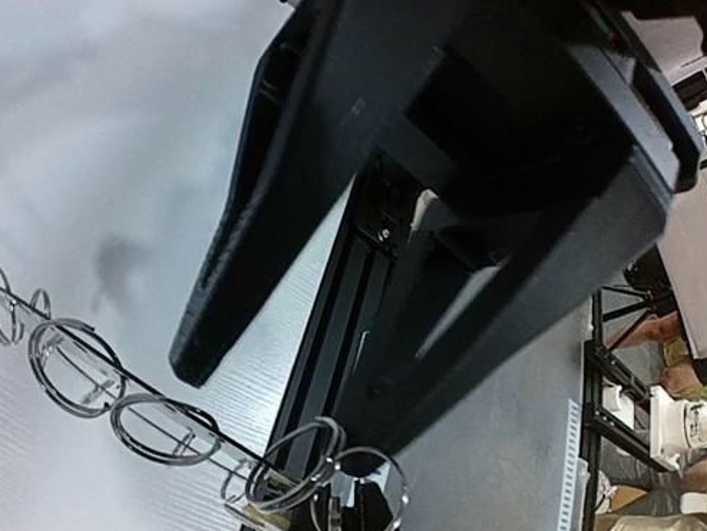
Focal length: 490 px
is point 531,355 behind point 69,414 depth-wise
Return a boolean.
True
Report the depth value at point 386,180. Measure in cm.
55 cm
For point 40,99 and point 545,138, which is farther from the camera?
Point 40,99
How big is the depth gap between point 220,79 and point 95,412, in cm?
16 cm
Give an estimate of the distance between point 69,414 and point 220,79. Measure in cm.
34 cm
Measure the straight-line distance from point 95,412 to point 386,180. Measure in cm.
38 cm
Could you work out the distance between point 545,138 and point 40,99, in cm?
39 cm
